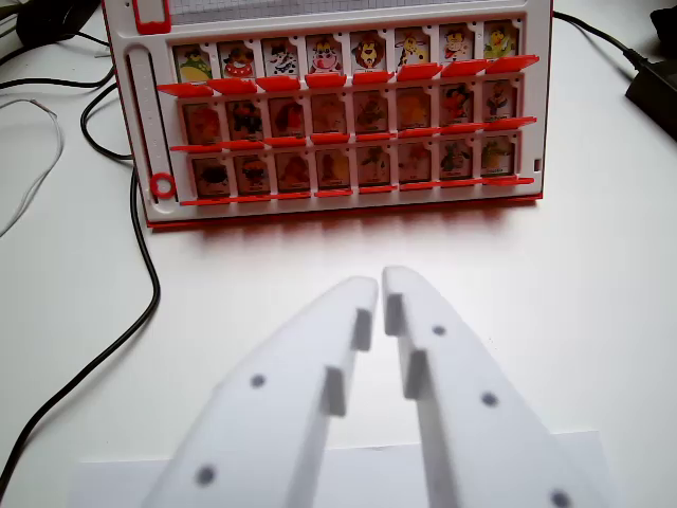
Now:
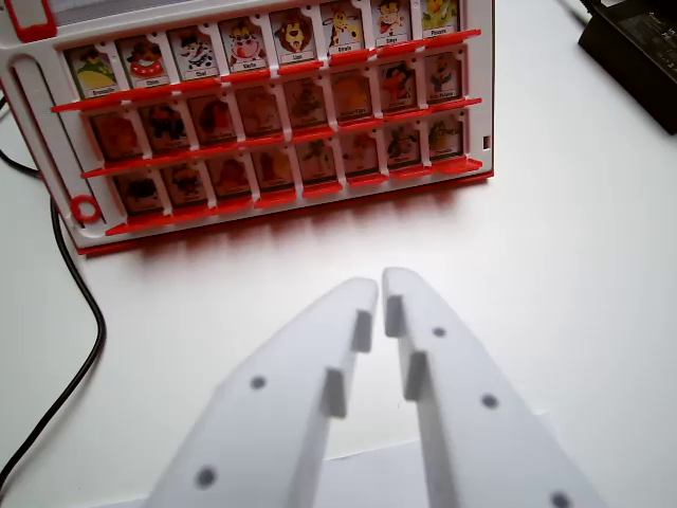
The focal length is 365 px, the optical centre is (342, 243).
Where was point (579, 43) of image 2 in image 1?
[626, 96]
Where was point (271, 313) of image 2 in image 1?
[315, 299]
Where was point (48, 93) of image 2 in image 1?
[153, 81]
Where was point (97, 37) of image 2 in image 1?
[203, 37]
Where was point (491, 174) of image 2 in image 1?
[540, 196]
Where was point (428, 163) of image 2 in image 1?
[479, 178]
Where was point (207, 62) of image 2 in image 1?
[290, 70]
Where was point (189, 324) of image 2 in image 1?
[237, 300]
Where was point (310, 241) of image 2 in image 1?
[358, 241]
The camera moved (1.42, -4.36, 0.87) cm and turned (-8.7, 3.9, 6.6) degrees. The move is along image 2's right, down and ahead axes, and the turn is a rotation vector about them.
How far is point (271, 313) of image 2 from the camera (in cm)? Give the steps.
Match in image 1: (315, 299)
Lens distortion: small
With the camera's turn undone = (315, 299) rotated by (8.7, -3.9, -6.6) degrees = (294, 248)
Disparity in y = 248 - 313 = -65 px
Pixels from centre = 248 - 243 = 5 px
Depth = (focal length * move down - pixels from centre * move ahead) / disparity = (365 * (-4.36) - 5 * 0.87) / (-65) = (-1591.4 - 4.35) / (-65) = -1595.75 / (-65) = 24.6 cm
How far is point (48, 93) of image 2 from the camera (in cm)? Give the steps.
Match in image 1: (153, 81)
Lens distortion: small
With the camera's turn undone = (153, 81) rotated by (8.7, -3.9, -6.6) degrees = (79, 29)
Disparity in y = 29 - 93 = -64 px
Pixels from centre = 29 - 243 = -214 px
Depth = (focal length * move down - pixels from centre * move ahead) / disparity = (365 * (-4.36) - (-214) * 0.87) / (-64) = (-1591.4 - (-186.18)) / (-64) = -1405.22 / (-64) = 22.0 cm
